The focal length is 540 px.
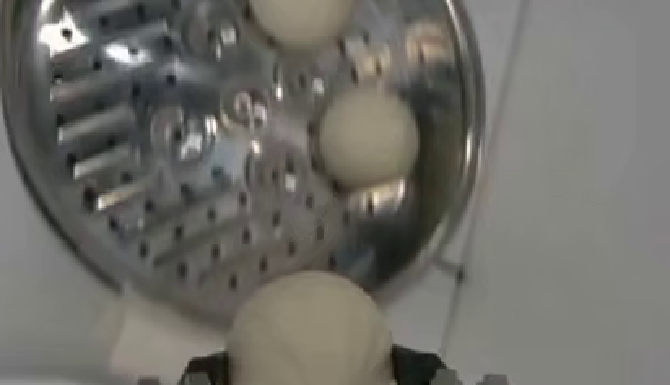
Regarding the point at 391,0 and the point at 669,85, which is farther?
the point at 669,85

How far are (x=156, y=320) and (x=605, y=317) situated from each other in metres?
0.394

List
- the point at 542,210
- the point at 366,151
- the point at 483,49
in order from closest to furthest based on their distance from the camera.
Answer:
the point at 366,151 < the point at 542,210 < the point at 483,49

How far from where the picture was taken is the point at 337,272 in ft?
1.218

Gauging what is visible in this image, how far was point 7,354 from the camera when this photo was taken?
0.404 m

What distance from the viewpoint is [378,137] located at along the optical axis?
0.383 metres

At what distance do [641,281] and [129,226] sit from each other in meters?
0.410

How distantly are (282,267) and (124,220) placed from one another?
0.110 m

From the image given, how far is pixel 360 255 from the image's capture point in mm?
377

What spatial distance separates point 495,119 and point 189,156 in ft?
1.454

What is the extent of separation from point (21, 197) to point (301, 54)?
0.258 meters

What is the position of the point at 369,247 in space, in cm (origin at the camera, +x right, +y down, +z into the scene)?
(2.4, 3.9, 37.9)

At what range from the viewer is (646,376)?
427 mm

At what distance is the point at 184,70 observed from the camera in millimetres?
352

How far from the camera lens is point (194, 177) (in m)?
0.347

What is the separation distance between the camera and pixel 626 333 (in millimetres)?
454

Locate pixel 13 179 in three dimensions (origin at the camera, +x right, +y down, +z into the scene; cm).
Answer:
(-26.6, -1.1, 42.6)

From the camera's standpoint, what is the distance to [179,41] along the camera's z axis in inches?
13.88

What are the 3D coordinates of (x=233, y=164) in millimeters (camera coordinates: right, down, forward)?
(-69, -18, 361)

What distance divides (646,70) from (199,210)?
458 millimetres

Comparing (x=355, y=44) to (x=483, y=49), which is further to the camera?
(x=483, y=49)

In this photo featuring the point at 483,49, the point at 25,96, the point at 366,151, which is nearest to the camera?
the point at 25,96
